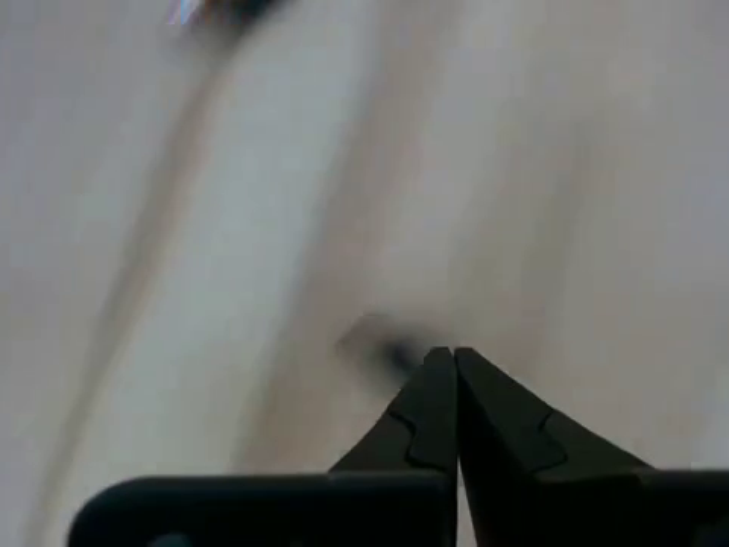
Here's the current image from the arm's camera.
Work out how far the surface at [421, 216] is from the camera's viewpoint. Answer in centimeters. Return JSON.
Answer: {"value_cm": 14.9}
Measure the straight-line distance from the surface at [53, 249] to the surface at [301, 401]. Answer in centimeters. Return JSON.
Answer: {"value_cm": 8.4}
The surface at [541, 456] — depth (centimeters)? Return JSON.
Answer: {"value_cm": 5.8}
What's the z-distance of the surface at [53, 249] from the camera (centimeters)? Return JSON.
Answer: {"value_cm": 14.8}
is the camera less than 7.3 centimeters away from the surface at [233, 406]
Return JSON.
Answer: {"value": false}
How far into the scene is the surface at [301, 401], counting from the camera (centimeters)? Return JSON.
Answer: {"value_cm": 14.6}
